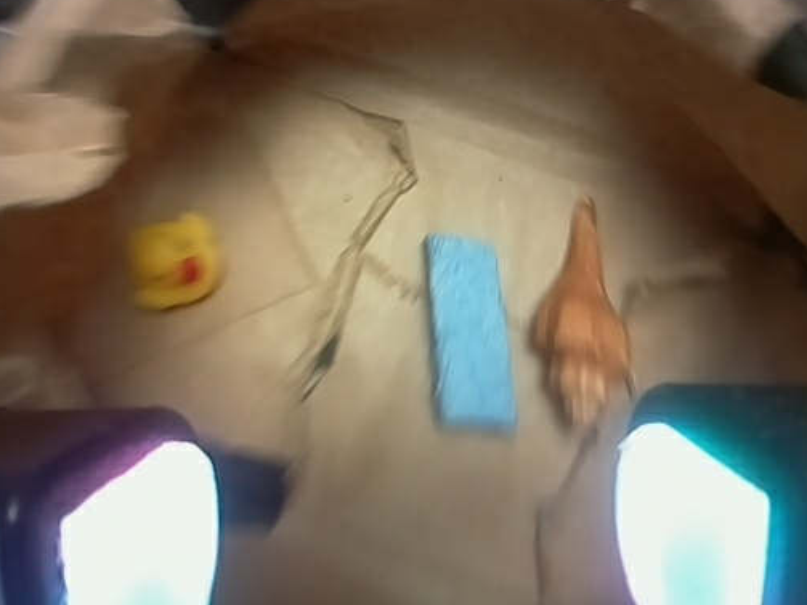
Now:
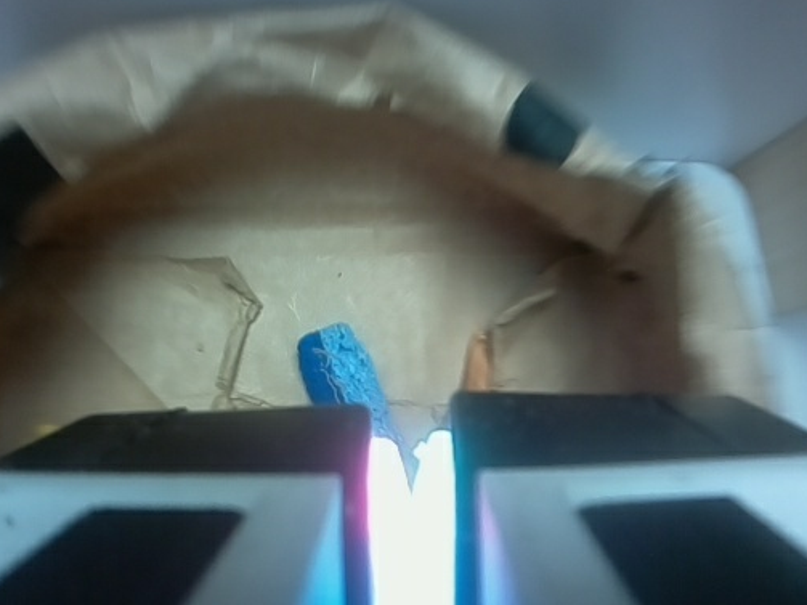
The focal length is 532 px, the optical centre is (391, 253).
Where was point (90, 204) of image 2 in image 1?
[294, 32]
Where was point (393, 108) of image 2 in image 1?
[633, 9]
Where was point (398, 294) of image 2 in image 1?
[550, 217]
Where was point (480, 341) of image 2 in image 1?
[621, 292]
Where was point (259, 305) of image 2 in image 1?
[414, 179]
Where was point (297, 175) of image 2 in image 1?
[494, 67]
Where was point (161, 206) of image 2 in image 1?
[356, 56]
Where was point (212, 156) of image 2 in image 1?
[423, 19]
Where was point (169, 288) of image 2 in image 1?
[338, 134]
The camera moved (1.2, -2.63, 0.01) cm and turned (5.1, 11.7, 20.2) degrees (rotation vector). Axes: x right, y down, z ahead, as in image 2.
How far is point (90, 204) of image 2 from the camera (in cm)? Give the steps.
Match in image 1: (294, 32)
Lens distortion: small
With the camera's turn undone = (294, 32) rotated by (-5.1, -11.7, -20.2) degrees = (115, 139)
Shift in y = 139 - 204 = -65 px
Pixels from centre = 139 - 253 = -114 px
Depth = (focal length * move down - pixels from centre * move ahead) / shift = (532 * (-2.63) - (-114) * 0.01) / (-65) = (-1399.16 - (-1.14)) / (-65) = -1398.02 / (-65) = 21.5 cm
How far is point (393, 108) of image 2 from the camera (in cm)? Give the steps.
Match in image 1: (633, 9)
Lens distortion: too large to triangulate
Depth by eye: about 16.2 cm
